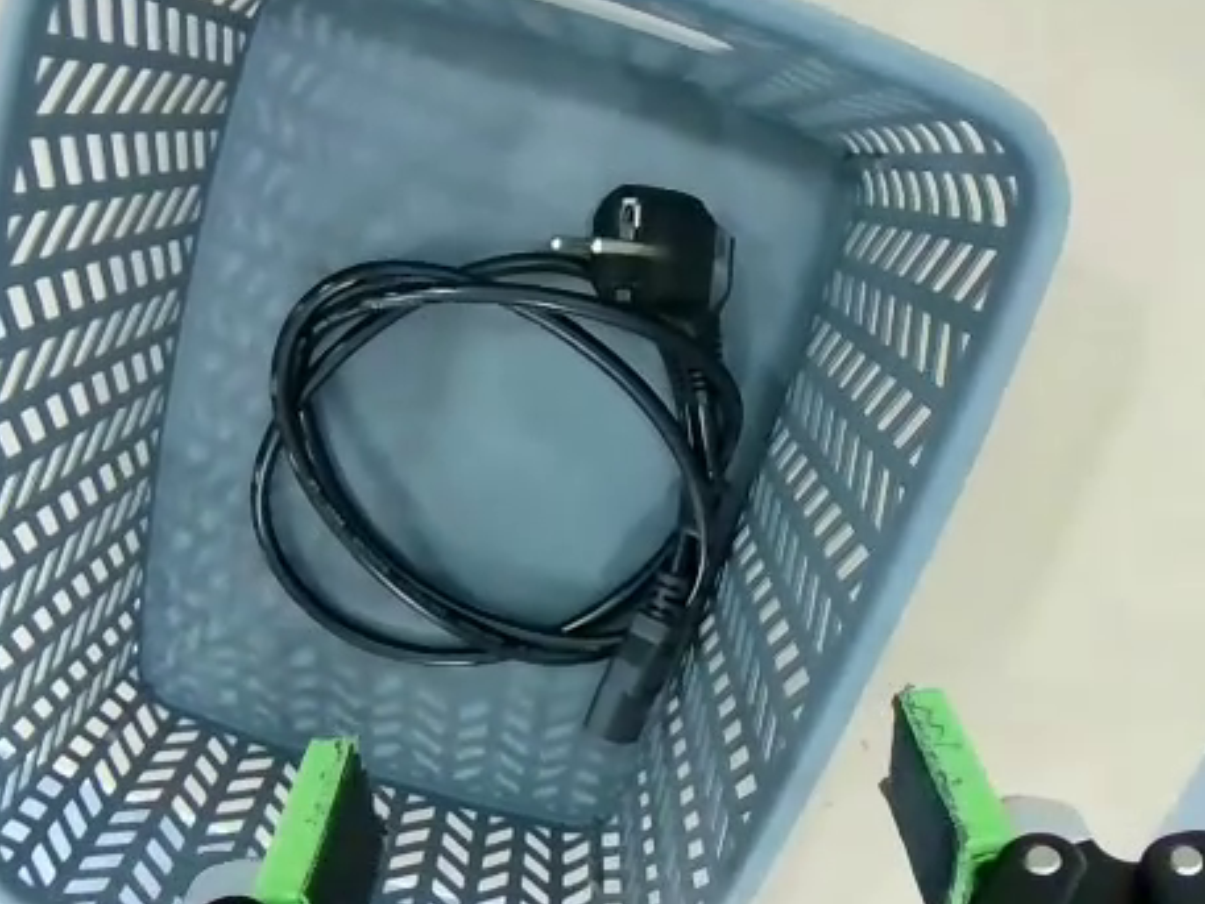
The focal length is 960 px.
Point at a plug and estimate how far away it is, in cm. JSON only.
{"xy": [657, 246], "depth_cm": 26.1}
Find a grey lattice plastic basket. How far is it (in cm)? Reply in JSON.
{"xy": [275, 75], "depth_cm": 27.3}
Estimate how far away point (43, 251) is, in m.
0.198
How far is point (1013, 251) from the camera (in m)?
0.180
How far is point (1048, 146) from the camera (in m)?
0.168
